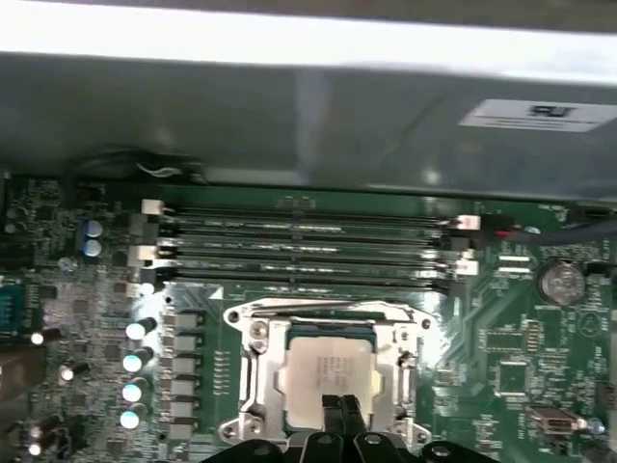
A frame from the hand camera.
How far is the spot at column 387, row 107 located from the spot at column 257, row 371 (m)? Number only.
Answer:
0.139
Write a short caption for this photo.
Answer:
A black gripper reaches toward a processor socket on a computer motherboard.
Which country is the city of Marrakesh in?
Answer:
Morocco
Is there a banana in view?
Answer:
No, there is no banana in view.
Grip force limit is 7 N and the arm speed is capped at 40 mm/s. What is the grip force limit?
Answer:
7 N
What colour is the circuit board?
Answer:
Green
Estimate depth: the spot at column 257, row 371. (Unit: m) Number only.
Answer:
0.179
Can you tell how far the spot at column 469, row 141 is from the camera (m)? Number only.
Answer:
0.103
